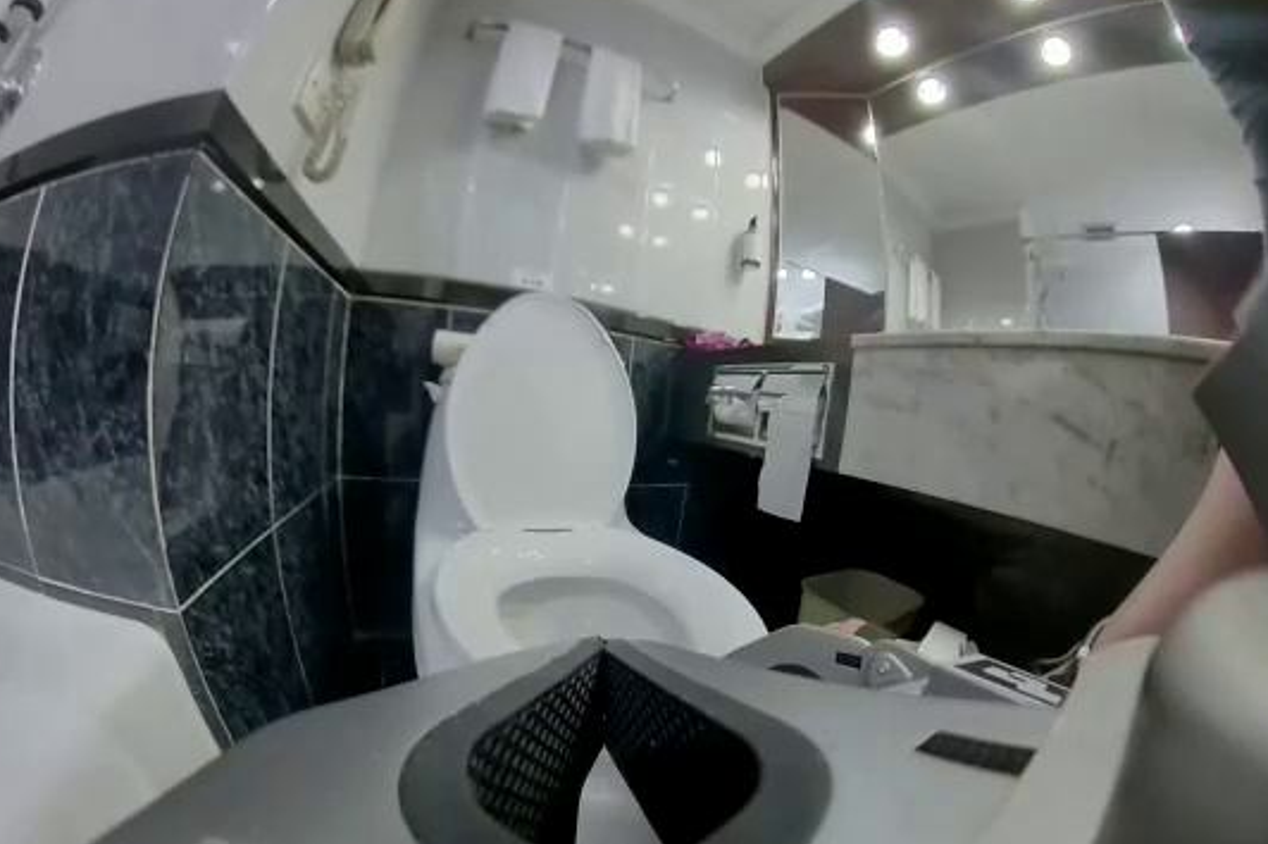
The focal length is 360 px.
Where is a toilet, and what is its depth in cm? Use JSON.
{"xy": [527, 549], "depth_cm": 54.0}
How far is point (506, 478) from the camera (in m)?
0.605
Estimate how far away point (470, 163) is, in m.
0.686
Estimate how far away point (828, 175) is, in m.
0.959
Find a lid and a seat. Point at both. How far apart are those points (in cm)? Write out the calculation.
Lid: at (539, 406), depth ≈ 64.5 cm
Seat: at (511, 592), depth ≈ 48.9 cm
Offset in the image plane ≈ 28.8 cm
Depth offset = 64.5 − 48.9 = 15.6 cm
Distance = √(offset in the image plane² + depth offset²) = √(28.8² + 15.6²) = 32.8 cm
